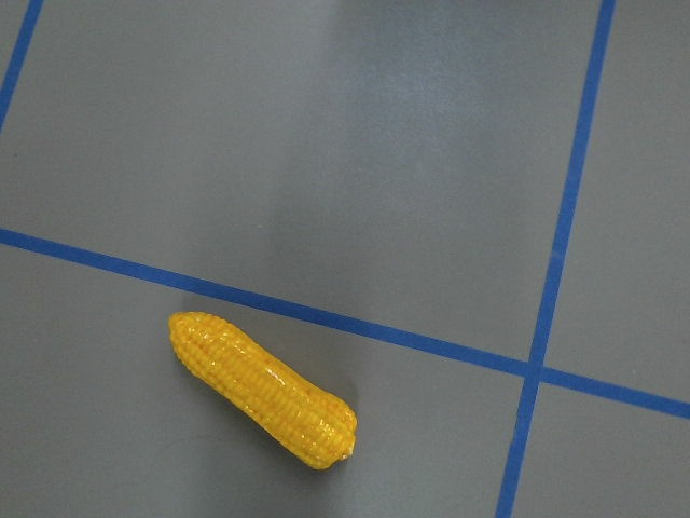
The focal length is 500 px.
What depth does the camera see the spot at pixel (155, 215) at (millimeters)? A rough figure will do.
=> Approximately 340 mm
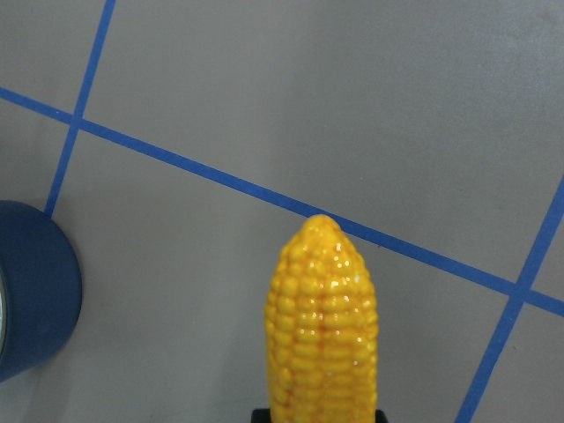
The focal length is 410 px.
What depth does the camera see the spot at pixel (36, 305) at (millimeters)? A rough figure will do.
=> Approximately 322 mm
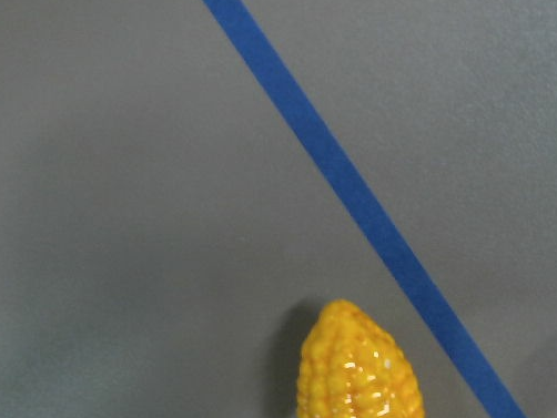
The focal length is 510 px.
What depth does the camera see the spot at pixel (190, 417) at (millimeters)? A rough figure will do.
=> Approximately 180 mm
